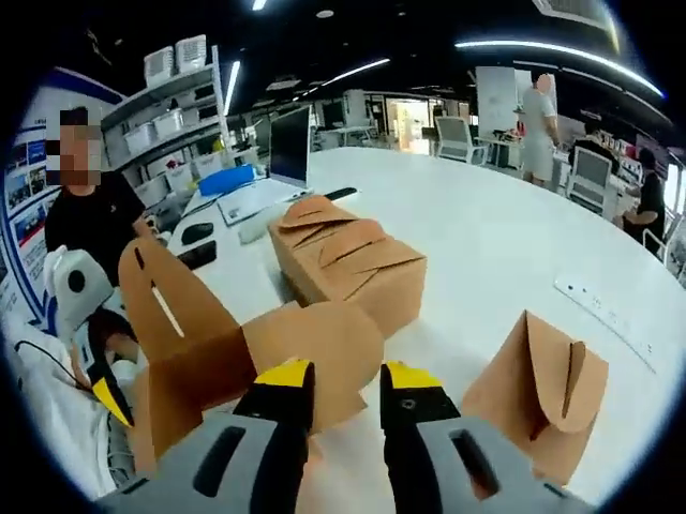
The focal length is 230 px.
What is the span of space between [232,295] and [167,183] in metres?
2.15

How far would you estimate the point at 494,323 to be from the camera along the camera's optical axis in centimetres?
20.7

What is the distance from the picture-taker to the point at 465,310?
0.23 m

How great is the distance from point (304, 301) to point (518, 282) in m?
0.29

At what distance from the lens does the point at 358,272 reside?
0.592ft

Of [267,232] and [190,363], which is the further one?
[267,232]

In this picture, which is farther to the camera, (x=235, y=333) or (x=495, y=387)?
(x=235, y=333)

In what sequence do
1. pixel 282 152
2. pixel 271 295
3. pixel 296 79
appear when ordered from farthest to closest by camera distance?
1. pixel 296 79
2. pixel 282 152
3. pixel 271 295

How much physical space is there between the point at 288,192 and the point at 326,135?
508.0cm

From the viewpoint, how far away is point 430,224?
0.41 meters

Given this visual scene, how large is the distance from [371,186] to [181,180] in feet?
6.37

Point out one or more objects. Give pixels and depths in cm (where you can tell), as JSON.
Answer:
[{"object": "lone closed box", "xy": [537, 390]}, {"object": "laptop", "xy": [272, 150], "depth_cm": 76.8}]

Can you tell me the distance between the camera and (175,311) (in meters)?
0.12

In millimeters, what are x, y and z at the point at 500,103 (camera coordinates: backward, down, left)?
(-2767, -2949, -2902)

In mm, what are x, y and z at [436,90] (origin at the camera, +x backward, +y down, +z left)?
(-4126, -4173, -2224)

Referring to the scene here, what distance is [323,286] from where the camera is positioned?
0.17 metres

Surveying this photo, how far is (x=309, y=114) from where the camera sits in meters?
0.51

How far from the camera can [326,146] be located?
16.251 feet
